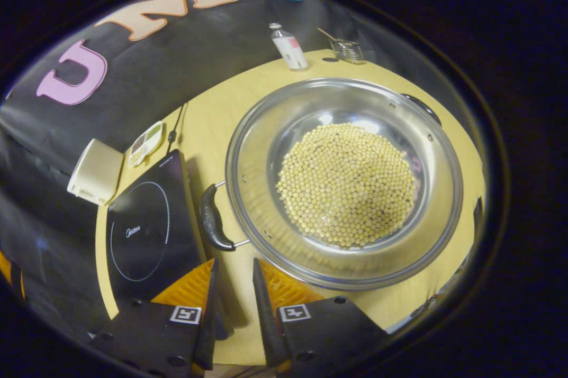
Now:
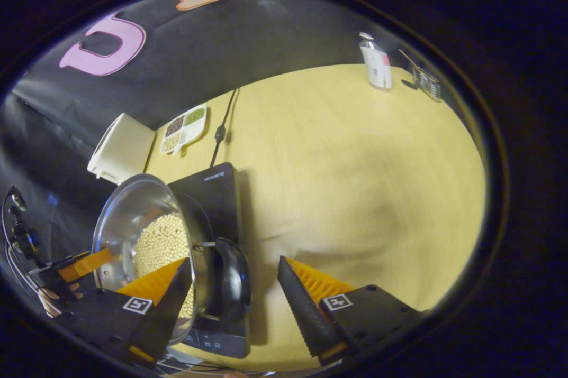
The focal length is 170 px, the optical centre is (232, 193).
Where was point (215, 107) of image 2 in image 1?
[169, 121]
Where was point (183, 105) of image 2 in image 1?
[144, 126]
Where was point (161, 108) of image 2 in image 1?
[125, 132]
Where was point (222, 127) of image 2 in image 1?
[173, 131]
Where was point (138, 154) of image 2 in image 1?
[110, 173]
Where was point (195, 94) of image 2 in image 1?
[152, 114]
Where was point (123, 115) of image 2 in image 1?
[94, 140]
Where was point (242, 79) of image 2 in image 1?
[189, 94]
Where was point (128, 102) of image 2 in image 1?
[97, 129]
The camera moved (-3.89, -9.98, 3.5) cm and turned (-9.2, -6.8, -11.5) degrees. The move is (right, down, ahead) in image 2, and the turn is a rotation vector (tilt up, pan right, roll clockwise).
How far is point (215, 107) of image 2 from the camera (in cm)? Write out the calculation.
Same point in image 1: (169, 121)
Lens distortion: too large to triangulate
Depth by eye: about 41.8 cm
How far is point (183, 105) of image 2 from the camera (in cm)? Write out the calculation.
Same point in image 1: (144, 126)
Lens distortion: too large to triangulate
Depth by eye: about 44.6 cm
